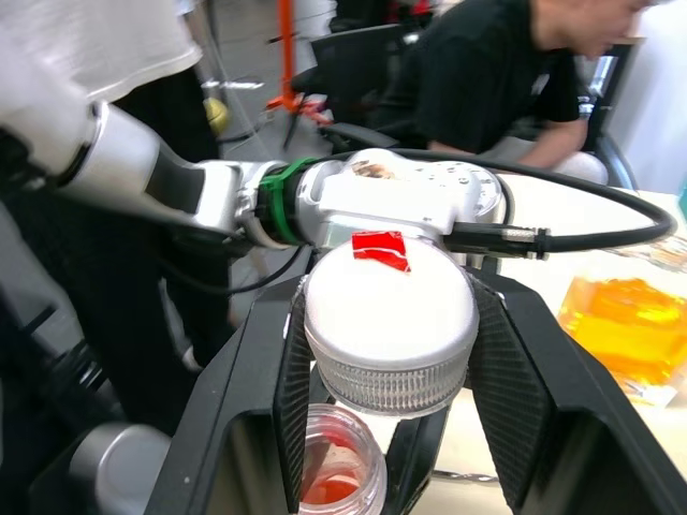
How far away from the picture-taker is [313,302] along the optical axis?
0.08m

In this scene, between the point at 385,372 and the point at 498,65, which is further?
the point at 498,65

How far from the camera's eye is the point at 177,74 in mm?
751

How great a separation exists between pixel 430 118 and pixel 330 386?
91.5 centimetres

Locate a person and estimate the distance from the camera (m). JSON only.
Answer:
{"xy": [506, 75], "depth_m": 0.878}

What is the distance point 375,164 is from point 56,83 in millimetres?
191

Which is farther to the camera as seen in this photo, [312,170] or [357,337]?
[312,170]

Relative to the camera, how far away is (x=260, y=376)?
6.4cm

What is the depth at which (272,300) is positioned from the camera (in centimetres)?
8.1

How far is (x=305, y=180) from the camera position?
0.27 m

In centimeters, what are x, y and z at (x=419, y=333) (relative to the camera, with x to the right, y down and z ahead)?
(1.4, 1.4, 7.5)

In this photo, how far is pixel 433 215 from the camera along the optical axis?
168 mm

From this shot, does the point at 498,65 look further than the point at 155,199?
Yes

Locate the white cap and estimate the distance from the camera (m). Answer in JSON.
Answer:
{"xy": [389, 323], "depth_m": 0.077}

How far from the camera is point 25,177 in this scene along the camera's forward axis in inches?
9.61

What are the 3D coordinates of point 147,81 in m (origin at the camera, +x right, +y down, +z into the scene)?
(-0.322, -0.290, 0.695)

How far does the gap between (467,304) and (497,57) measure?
936 mm

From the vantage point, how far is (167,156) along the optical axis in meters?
0.30
